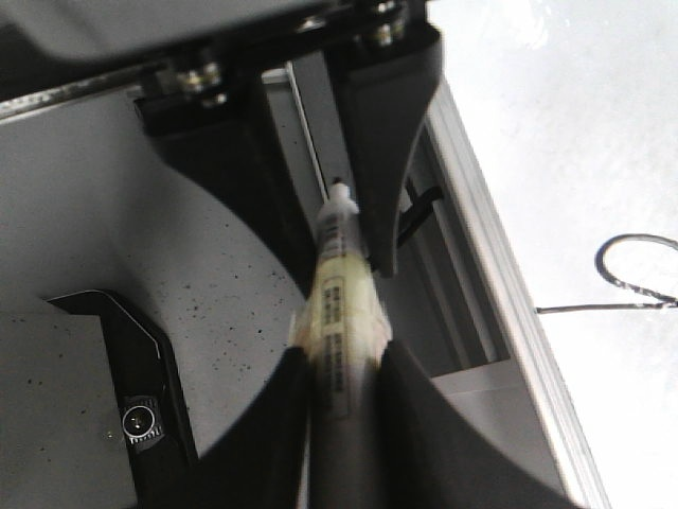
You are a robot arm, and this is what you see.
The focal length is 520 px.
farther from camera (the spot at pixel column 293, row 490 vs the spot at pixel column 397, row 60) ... The spot at pixel column 397, row 60
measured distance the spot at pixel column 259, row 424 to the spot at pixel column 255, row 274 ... 1.043 m
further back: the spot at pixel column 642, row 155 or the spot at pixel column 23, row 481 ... The spot at pixel column 23, row 481
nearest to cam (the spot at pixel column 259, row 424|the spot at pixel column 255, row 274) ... The spot at pixel column 259, row 424
